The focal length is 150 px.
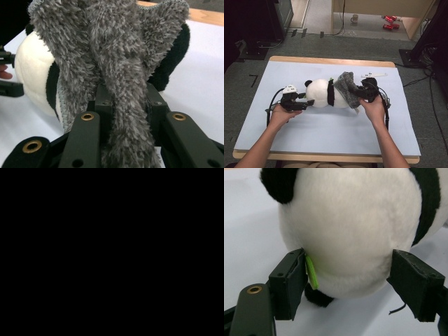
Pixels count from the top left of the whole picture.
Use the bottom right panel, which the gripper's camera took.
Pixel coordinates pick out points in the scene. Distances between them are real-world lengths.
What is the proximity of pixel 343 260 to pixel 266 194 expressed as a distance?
209mm

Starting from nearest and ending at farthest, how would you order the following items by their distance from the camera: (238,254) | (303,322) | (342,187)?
(342,187)
(303,322)
(238,254)

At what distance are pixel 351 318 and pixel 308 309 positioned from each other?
4.5 centimetres

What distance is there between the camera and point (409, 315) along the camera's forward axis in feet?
0.573

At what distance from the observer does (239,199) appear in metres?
0.222

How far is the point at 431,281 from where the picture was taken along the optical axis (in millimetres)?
63

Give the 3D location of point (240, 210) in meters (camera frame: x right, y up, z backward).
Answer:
(-0.132, 0.057, -0.209)

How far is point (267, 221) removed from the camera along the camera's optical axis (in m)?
0.209

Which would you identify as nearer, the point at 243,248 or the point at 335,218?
the point at 335,218

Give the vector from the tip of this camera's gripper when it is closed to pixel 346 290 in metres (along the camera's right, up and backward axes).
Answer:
(-0.001, -0.023, -0.005)

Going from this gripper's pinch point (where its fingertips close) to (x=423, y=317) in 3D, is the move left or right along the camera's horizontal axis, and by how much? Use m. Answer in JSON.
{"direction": "right", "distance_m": 0.030}

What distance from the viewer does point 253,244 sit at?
0.181 metres

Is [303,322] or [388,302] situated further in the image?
[388,302]

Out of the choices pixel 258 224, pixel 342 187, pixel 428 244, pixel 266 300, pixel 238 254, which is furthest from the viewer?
pixel 428 244

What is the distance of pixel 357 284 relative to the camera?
11.6 centimetres

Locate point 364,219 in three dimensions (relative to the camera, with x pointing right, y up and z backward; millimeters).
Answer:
(18, 21, -96)

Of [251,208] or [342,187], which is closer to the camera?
[342,187]

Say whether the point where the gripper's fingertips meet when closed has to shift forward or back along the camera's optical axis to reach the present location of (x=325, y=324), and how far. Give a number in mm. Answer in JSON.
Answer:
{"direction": "forward", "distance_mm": 32}

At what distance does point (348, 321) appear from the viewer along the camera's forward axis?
153 millimetres

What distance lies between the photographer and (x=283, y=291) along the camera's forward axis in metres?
0.069

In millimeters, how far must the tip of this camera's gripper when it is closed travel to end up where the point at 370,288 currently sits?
27

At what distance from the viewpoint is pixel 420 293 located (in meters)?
0.067

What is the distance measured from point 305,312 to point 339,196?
0.374 ft

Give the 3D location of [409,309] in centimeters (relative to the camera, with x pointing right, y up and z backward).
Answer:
(8.7, -6.9, -18.0)

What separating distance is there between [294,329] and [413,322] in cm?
12.9

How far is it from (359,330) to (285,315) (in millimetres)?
103

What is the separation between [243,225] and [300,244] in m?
0.137
